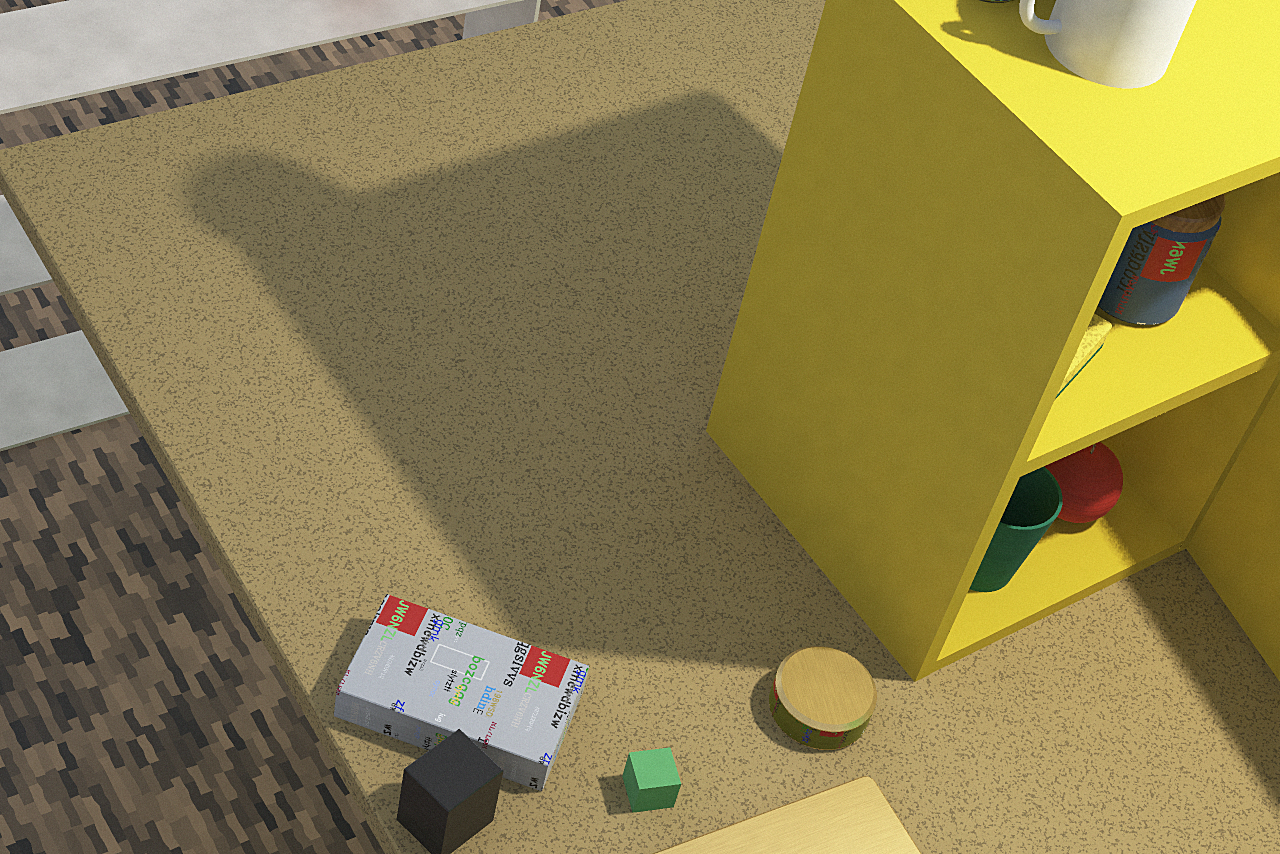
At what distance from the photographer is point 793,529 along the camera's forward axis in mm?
1862

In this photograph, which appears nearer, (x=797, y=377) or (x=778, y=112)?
(x=797, y=377)

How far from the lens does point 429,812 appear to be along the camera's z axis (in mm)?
1559

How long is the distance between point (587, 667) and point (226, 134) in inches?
29.07

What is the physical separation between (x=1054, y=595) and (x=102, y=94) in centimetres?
191.7

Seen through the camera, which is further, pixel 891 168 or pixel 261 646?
pixel 261 646

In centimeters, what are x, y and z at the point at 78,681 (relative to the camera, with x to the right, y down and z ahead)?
(-66.7, 30.2, 249.5)

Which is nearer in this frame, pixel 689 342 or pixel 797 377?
pixel 797 377

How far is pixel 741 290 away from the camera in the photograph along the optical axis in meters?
2.07

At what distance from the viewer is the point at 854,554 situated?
1792 millimetres

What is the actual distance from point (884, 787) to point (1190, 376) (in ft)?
1.35

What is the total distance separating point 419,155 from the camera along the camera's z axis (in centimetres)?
212.6

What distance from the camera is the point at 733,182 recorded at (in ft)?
7.15

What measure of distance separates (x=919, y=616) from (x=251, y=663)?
1.08 m

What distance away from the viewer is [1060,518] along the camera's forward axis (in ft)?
6.20

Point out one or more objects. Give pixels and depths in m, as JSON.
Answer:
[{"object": "cube", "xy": [651, 779], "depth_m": 1.629}, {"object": "block", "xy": [449, 794], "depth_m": 1.545}]

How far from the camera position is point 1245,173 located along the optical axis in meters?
1.45

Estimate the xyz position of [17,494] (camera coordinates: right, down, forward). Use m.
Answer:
(-0.790, 0.086, 2.666)
